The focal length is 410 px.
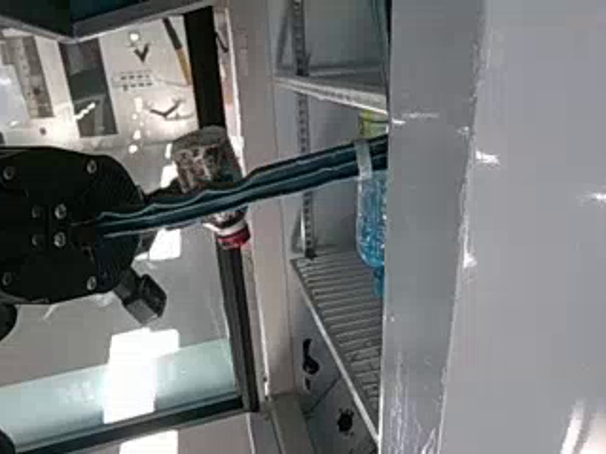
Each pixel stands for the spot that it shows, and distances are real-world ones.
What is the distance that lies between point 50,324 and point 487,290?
0.786 m

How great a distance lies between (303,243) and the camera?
69.0cm

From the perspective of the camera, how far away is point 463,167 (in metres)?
0.111

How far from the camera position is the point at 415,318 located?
0.148 m

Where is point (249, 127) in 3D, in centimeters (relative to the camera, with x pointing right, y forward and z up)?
(-8.1, 60.4, 14.8)

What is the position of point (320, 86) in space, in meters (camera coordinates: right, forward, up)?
(0.014, 0.329, 0.113)

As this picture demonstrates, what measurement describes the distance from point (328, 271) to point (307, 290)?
89mm

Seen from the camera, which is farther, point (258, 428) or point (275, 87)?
point (258, 428)

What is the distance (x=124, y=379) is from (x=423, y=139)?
0.825 meters

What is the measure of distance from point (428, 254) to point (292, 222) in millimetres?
542

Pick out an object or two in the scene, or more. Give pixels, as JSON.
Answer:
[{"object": "handle", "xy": [247, 190]}]

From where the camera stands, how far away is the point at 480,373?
0.460 feet

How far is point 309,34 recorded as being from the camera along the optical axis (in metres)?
0.573

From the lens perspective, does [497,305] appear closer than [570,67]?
No

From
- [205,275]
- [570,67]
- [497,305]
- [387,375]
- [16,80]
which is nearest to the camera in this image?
[570,67]

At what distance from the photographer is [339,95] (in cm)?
29.1

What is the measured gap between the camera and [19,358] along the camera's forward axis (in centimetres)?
71.5

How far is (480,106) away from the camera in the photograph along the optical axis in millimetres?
104
